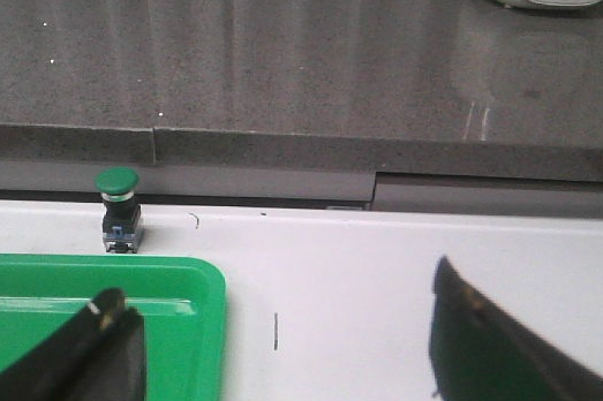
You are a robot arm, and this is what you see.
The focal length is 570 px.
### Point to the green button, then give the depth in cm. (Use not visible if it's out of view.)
(x=118, y=207), 51.0 cm

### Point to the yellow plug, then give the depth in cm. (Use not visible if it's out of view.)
not visible

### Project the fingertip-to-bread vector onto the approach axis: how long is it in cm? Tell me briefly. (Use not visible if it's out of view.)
not visible

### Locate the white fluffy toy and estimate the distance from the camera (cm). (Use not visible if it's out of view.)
not visible

